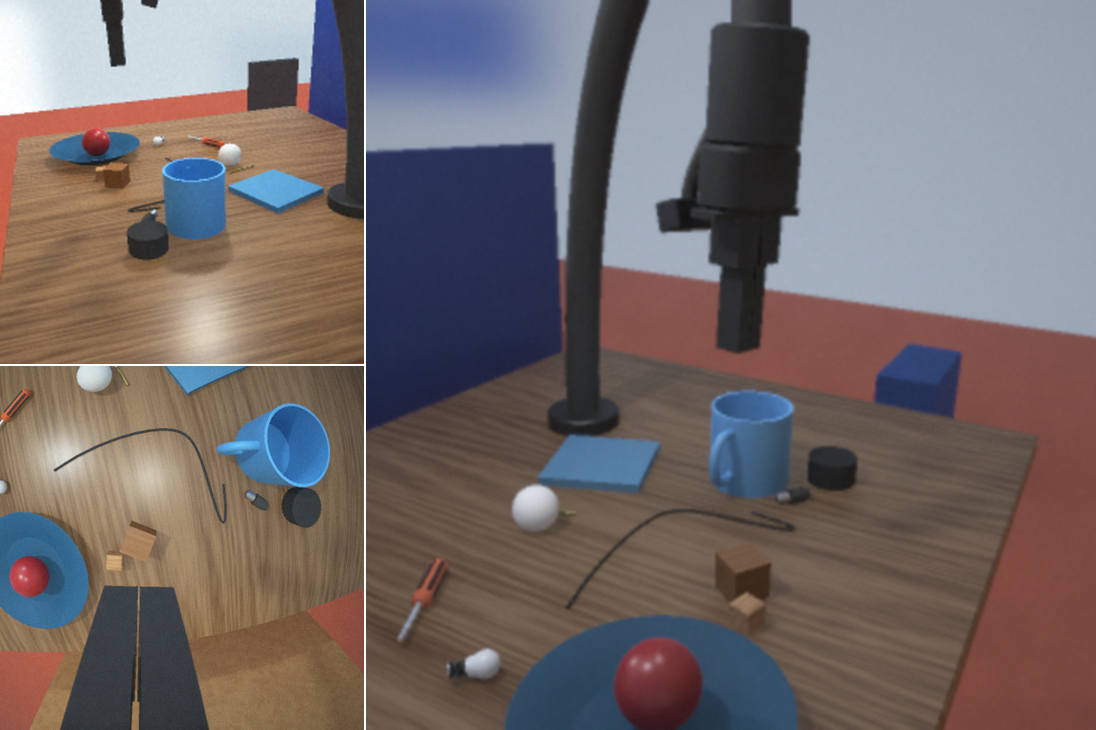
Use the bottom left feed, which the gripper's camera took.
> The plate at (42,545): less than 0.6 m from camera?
yes
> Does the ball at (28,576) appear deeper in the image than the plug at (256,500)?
no
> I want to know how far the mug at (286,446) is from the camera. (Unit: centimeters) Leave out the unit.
27.9
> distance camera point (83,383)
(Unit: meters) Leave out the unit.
0.199
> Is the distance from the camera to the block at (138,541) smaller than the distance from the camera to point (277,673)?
yes
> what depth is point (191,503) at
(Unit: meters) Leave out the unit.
0.290
